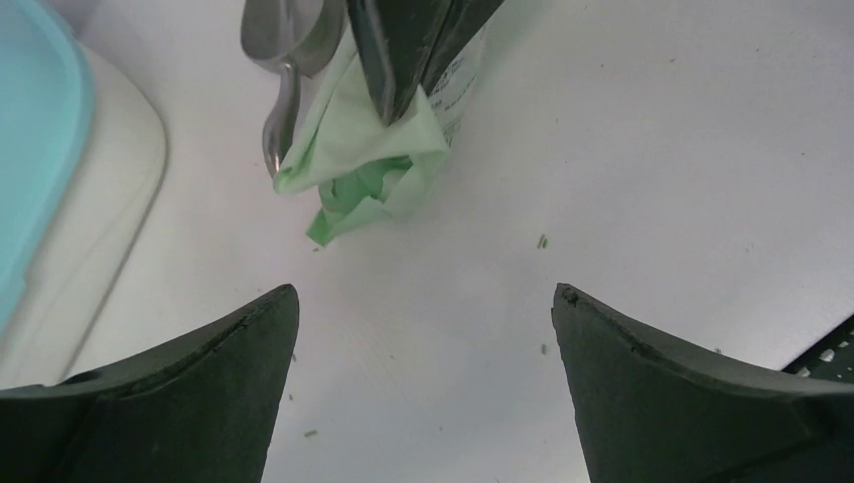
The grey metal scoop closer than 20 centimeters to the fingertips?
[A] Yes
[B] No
B
